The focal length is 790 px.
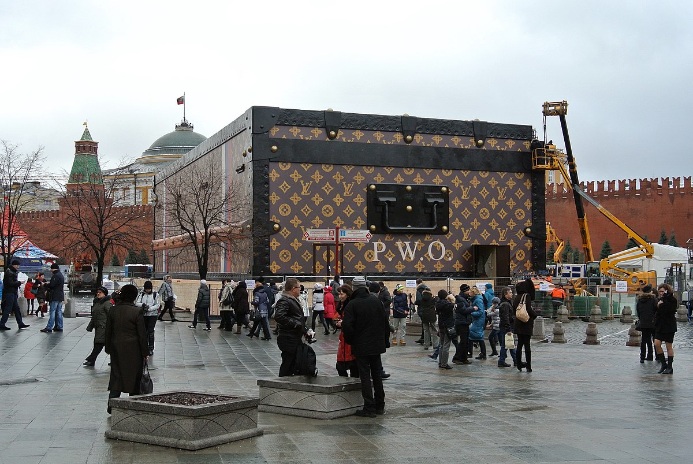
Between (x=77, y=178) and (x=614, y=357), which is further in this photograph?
(x=77, y=178)

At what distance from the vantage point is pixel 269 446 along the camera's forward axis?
7.79 metres

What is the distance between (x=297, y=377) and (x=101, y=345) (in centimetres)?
580

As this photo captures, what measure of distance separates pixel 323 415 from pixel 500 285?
23.3 metres

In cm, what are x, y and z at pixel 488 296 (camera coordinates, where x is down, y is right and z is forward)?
(156, 343, 1911)

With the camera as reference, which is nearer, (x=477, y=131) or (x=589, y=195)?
(x=477, y=131)

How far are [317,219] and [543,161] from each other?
9706 mm

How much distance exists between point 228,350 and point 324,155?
1353 centimetres

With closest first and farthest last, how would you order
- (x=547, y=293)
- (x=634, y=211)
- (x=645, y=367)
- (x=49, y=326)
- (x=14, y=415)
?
(x=14, y=415) → (x=645, y=367) → (x=49, y=326) → (x=547, y=293) → (x=634, y=211)

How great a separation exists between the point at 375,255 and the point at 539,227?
24.8 feet

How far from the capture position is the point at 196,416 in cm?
757

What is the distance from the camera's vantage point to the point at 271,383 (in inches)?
380

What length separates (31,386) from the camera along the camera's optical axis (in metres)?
12.0

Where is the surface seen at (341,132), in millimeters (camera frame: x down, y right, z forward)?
(-3860, -190, 30672)

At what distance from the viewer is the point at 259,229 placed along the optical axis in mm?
29188

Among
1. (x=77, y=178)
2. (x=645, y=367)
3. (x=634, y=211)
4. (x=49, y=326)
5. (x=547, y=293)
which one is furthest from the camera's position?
(x=634, y=211)

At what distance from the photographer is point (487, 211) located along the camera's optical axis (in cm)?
3278

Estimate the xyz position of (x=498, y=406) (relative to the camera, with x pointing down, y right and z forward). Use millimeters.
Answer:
(2315, 2012, 10539)

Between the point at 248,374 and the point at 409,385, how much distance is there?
9.83ft

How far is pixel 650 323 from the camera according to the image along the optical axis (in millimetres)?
15789

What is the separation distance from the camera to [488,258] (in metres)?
33.1

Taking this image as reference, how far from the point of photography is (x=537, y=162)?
32750 mm

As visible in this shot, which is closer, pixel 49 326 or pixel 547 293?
pixel 49 326
